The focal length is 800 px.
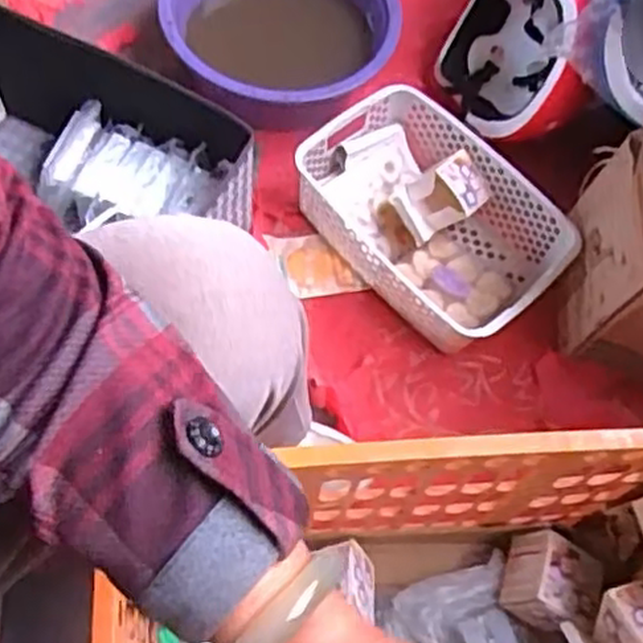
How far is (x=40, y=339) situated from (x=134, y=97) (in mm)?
623

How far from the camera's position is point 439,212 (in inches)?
36.48

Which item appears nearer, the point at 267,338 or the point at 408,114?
the point at 267,338

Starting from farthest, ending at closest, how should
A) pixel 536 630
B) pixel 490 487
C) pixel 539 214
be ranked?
1. pixel 539 214
2. pixel 536 630
3. pixel 490 487

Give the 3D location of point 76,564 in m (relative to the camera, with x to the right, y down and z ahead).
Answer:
(-0.241, 0.238, 0.778)

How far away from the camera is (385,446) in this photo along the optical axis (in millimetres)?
558

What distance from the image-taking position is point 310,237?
3.159 ft

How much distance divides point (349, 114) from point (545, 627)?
57.9cm

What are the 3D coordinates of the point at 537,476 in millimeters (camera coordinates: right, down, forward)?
(165, 119, 633)

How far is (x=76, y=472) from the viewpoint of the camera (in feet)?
1.00

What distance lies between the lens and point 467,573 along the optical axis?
0.77 metres

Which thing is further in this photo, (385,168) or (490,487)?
(385,168)

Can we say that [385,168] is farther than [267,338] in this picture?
Yes

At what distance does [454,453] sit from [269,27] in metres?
0.74

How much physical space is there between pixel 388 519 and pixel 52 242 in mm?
449

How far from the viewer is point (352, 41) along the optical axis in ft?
3.55

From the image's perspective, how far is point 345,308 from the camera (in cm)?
92.5

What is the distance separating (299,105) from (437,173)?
0.18 metres

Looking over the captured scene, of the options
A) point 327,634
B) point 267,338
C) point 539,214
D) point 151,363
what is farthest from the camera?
point 539,214

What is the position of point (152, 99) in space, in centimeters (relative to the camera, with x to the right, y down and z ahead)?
(-18.4, -24.1, 85.5)

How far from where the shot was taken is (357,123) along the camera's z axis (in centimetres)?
95.9

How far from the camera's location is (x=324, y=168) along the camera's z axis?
0.96 meters

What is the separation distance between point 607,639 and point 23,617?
51.8cm
